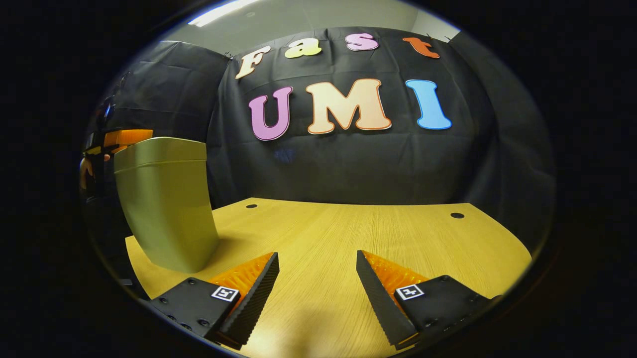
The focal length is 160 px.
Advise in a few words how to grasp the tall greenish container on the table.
Pinch its upper rim
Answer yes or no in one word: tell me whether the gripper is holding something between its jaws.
No
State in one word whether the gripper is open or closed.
Open
The wooden table at column 349, row 233 closer than 0.66 meters to the lens?
Yep.
